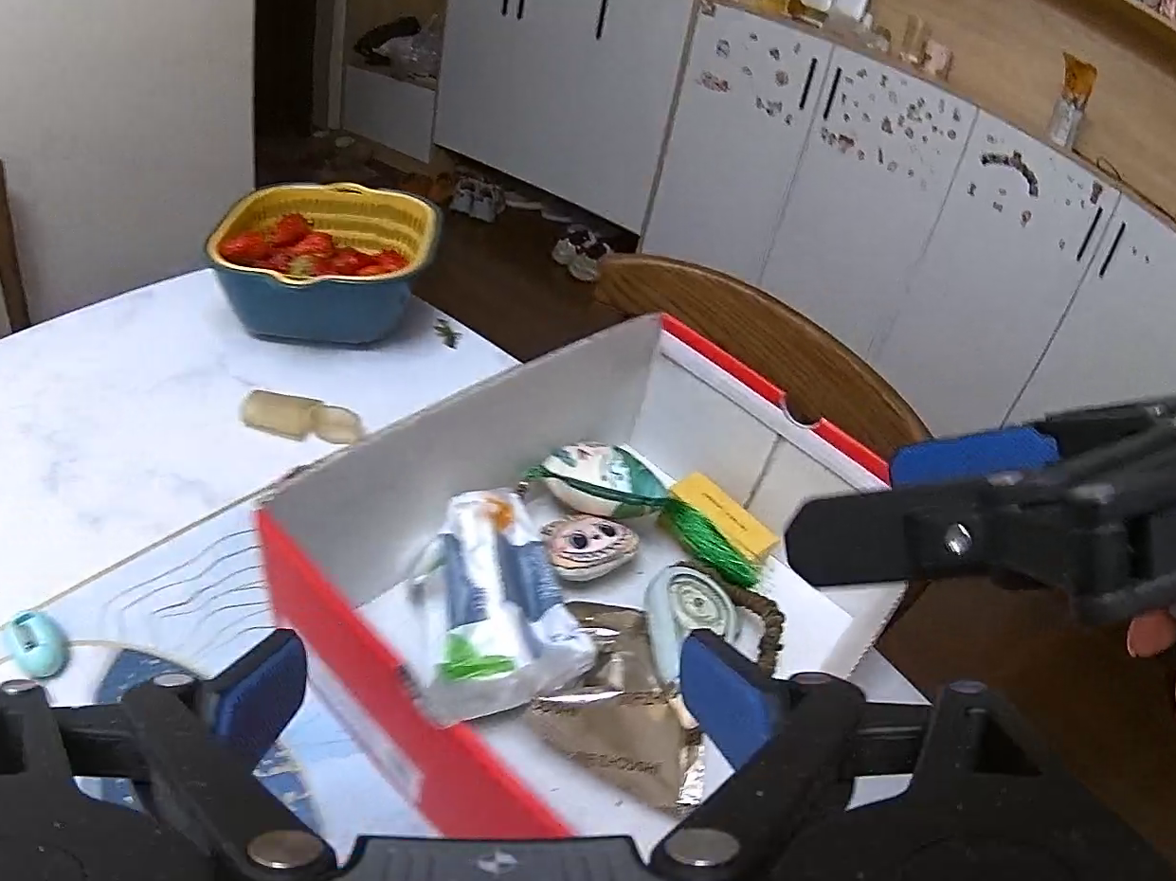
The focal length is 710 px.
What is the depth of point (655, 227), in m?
2.09
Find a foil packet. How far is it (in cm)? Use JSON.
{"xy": [615, 722], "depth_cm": 30.5}
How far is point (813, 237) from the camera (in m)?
1.73
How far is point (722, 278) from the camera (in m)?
0.66
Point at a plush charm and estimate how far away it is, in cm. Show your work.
Pixel: (584, 547)
Endpoints: (583, 515), (601, 576)
Apparent size = √((601 − 583)² + (576 − 515)²) = 64 px
Actual size ≈ 3.6 cm
Distance from the camera = focal length × actual size / apparent size = 710 × 3.6 / 64 = 39.9 cm
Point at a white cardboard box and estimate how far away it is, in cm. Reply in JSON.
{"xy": [347, 529], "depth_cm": 32.8}
